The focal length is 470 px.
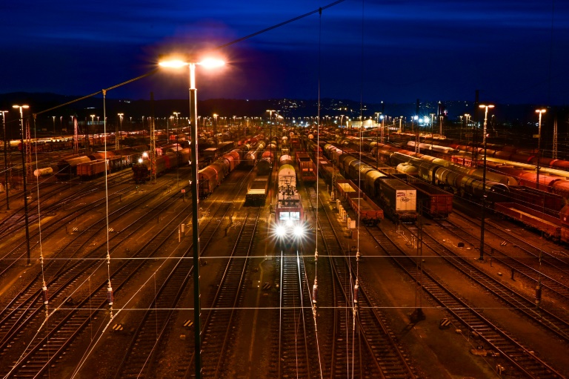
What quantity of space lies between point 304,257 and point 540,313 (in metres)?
11.1

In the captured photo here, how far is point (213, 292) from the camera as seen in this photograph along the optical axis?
19453 millimetres

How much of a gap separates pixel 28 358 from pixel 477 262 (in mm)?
19689

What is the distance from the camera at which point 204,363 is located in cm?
1369

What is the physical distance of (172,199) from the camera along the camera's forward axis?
4228cm

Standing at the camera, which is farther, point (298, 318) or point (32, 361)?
point (298, 318)

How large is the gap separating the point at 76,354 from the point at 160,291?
556 centimetres

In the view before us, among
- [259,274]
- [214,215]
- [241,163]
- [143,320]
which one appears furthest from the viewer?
[241,163]

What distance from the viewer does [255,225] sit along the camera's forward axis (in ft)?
105

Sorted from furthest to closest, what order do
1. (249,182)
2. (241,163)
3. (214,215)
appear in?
(241,163), (249,182), (214,215)

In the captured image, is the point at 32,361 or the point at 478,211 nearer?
the point at 32,361

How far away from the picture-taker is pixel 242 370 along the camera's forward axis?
13266 mm

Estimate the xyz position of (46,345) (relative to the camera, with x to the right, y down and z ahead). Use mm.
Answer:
(-7358, 4829, 14586)

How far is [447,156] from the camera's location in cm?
6188

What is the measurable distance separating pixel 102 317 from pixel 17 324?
2.70m

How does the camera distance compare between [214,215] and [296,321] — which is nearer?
[296,321]

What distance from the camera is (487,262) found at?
2348 centimetres

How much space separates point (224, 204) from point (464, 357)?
2862 centimetres

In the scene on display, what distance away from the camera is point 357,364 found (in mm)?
13602

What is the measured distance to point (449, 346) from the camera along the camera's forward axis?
14.6 meters

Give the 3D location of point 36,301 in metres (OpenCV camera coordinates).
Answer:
(-9.55, 4.31, 18.20)

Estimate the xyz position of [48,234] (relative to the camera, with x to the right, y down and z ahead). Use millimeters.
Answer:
(-14430, 2764, 28875)

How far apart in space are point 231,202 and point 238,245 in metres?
14.7
